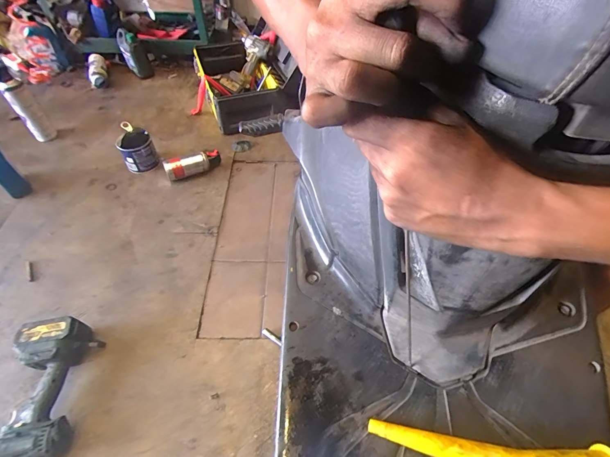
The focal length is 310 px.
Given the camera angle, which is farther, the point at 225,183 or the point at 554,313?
the point at 225,183

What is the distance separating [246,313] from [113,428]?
0.328 meters

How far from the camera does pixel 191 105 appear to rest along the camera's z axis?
1333 mm

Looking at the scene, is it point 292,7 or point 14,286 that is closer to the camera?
point 292,7

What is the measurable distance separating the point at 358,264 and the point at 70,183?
3.734ft

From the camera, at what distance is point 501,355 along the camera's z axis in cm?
40.0

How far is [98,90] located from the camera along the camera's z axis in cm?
146.2

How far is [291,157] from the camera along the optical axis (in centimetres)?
110.2

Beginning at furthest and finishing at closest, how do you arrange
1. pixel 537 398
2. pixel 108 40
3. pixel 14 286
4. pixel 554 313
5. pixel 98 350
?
1. pixel 108 40
2. pixel 14 286
3. pixel 98 350
4. pixel 554 313
5. pixel 537 398

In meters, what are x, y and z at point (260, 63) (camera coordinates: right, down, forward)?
(-0.175, -0.658, 1.251)

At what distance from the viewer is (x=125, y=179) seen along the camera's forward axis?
1.096 meters

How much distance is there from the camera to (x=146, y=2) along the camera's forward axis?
1.517m

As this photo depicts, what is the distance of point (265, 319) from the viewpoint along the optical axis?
2.444 ft

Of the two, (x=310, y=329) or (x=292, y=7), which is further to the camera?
(x=310, y=329)

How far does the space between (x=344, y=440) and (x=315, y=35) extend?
1.305 feet

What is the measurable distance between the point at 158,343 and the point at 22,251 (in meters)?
0.566

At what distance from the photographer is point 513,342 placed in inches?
16.02

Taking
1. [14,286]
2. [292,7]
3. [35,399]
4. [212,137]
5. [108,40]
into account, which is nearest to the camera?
[292,7]

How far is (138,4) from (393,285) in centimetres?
196.8

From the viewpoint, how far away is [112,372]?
681 mm

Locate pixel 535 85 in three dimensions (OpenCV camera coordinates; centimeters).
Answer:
(11.3, -7.0, 15.4)

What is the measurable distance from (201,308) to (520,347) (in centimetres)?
63.5

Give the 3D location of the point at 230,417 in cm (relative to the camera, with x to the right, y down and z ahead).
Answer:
(-14.7, 37.1, 61.7)
